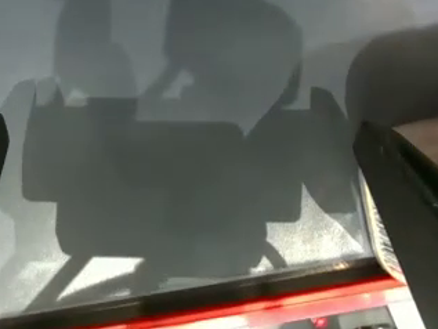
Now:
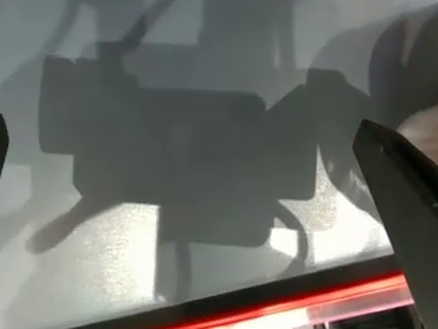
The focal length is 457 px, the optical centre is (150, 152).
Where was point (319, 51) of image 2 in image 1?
[348, 47]
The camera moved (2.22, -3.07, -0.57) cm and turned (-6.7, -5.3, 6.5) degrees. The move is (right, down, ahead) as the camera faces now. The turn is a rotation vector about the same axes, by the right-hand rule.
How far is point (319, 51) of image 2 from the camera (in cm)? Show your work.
Match in image 1: (348, 47)
Lens distortion: small
With the camera's turn undone = (348, 47) rotated by (6.7, 5.3, -6.5) degrees = (392, -44)
Disparity in y = -44 − 51 = -95 px
Pixels from centre = -44 − 152 = -196 px
Depth = (focal length × move down − pixels from centre × move ahead) / disparity = (457 × (-3.07) − (-196) × (-0.57)) / (-95) = (-1402.99 − 111.72) / (-95) = -1514.71 / (-95) = 15.9 cm
